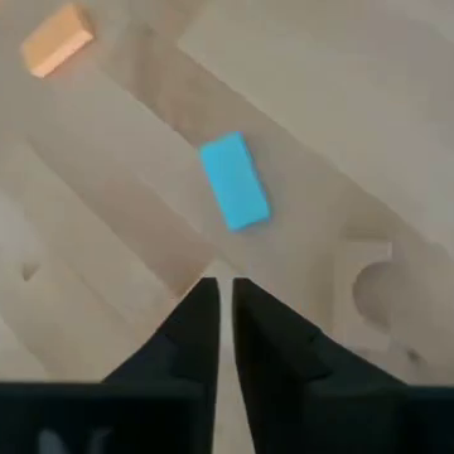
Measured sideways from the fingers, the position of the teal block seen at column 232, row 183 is 0.9 in right.
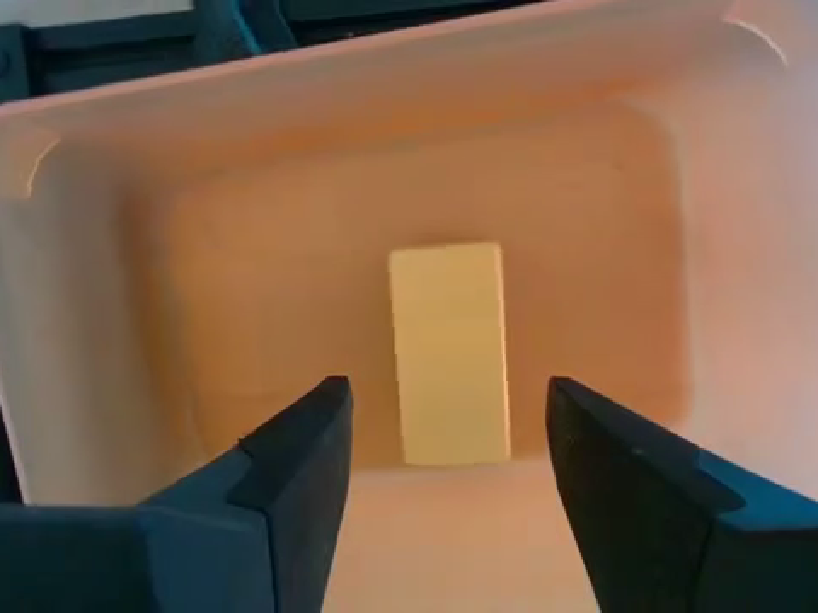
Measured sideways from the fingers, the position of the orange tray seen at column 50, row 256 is 3.9 in left.
